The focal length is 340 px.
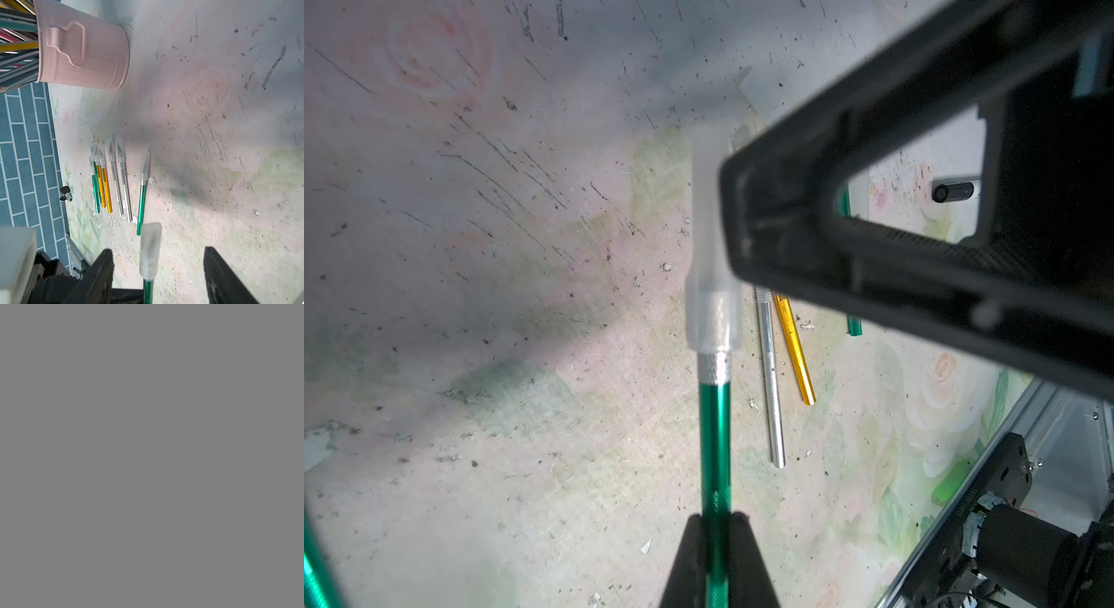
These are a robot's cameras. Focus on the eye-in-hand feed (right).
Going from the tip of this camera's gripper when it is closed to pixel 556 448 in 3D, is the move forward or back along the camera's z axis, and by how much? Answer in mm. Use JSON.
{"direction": "forward", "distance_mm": 56}

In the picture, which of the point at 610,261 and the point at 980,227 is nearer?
the point at 980,227

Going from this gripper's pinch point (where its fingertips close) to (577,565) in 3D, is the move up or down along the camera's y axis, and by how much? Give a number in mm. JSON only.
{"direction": "down", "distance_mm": 58}

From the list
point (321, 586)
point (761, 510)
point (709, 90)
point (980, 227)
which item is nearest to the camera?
point (980, 227)

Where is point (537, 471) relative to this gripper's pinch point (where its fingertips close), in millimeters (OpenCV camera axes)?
(-76, 12, 53)

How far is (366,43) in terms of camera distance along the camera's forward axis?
0.399 ft

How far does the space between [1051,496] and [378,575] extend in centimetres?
60.1

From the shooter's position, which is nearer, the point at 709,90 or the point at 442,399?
the point at 442,399

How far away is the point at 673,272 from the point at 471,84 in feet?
0.332

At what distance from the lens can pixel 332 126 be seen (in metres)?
0.118

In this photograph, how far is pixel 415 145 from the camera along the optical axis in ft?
0.417

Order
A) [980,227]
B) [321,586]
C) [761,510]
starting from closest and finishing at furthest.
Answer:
[980,227], [321,586], [761,510]

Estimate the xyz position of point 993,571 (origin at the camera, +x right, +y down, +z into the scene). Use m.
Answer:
(0.237, 0.208, 0.265)

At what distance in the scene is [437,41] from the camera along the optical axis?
0.426 ft

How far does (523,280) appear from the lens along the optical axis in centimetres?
14.2

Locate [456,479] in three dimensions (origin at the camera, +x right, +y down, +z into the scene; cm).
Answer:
(-9.9, 6.4, 13.2)

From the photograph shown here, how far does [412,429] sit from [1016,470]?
1.563 feet

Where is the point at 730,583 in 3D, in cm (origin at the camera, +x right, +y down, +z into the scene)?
(0.5, 5.4, 6.7)

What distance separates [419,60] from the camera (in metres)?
0.128

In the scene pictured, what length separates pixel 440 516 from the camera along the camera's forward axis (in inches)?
5.11

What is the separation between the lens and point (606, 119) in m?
0.157

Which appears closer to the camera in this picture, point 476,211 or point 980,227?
point 980,227

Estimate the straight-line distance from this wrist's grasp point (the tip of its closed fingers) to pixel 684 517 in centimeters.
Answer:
10.0

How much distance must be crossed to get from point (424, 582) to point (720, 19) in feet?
0.874

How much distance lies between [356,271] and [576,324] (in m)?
0.072

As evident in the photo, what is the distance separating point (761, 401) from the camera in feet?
0.650

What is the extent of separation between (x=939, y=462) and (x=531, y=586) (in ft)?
1.023
